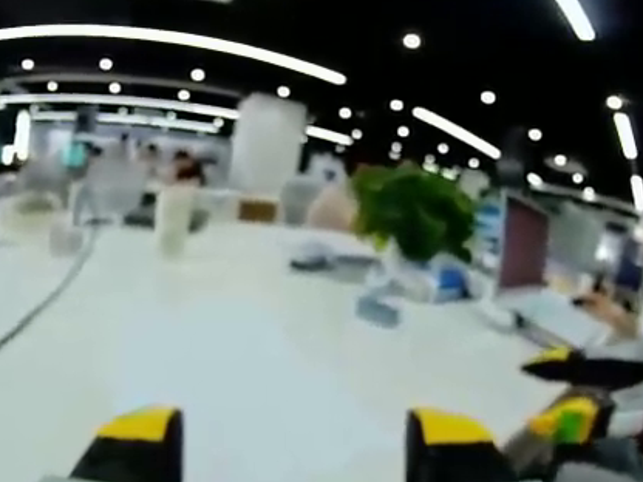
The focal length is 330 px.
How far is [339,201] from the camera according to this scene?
1747mm

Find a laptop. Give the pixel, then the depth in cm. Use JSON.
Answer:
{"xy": [527, 249], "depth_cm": 74.3}

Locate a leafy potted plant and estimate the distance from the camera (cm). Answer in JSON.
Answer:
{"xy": [413, 212], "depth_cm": 66.2}

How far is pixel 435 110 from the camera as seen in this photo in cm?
501.1

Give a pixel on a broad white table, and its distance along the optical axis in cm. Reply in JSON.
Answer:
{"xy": [200, 342], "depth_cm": 33.1}

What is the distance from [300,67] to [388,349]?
4554mm

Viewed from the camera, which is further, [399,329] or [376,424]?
[399,329]

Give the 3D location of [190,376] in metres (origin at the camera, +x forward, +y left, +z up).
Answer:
(0.266, 0.118, -0.122)

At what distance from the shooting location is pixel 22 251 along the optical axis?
1.501 feet

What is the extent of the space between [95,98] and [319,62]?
4.102 m

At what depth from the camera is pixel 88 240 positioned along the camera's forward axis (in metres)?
0.639

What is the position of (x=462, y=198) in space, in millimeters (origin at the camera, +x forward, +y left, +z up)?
(684, -314, 97)

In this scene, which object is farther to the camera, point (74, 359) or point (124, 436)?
point (74, 359)

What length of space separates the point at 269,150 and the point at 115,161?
396.8 centimetres

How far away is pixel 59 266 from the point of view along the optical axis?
0.442 m

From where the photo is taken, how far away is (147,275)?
500 millimetres

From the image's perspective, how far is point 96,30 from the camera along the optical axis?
105.38 inches

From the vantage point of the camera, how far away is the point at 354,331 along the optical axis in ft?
1.447

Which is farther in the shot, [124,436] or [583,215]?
[583,215]

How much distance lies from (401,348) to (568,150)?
5.907m
